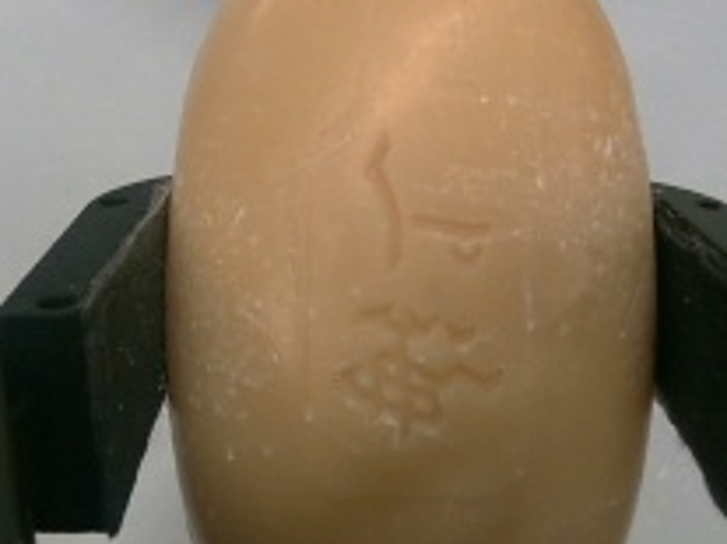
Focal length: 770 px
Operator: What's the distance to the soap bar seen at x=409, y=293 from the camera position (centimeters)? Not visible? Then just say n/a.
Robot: About 7.8 centimetres.
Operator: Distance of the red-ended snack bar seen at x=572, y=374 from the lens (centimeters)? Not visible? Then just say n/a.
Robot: n/a
